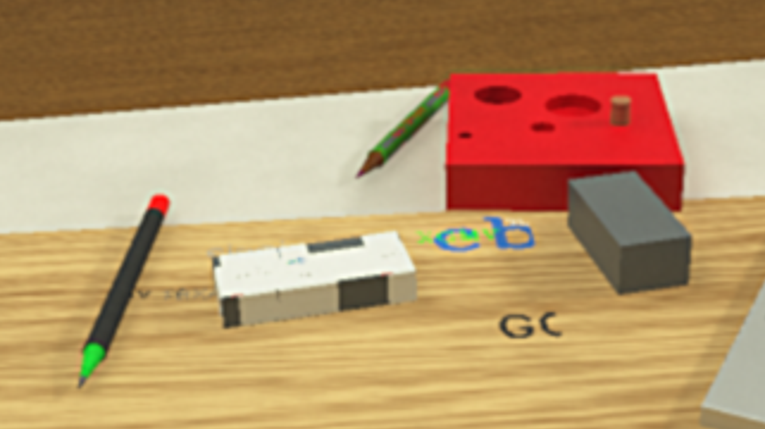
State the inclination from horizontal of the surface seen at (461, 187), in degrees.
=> 90
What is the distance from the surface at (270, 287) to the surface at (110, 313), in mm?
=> 64
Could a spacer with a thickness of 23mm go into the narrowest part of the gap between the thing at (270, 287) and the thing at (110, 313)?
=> yes
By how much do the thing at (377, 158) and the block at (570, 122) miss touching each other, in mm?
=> 7
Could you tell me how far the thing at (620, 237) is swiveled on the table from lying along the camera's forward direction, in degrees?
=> 11
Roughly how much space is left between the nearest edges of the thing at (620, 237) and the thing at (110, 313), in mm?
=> 182
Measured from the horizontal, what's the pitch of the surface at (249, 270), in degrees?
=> 0
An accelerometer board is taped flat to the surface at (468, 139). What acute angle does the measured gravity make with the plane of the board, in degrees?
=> 89
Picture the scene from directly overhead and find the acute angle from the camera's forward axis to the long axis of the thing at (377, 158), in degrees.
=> 26
